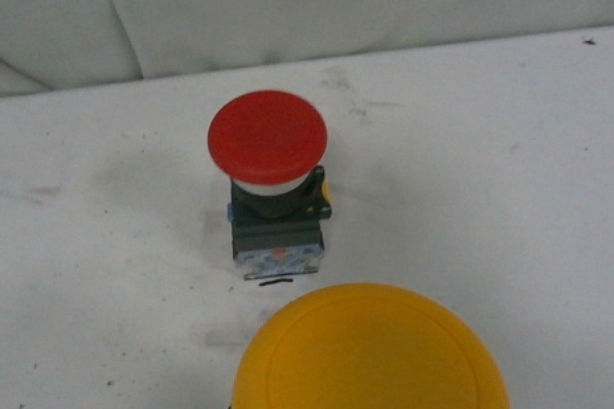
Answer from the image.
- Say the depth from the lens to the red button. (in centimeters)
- About 16.8 centimetres.
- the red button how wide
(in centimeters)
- About 3.7 centimetres.
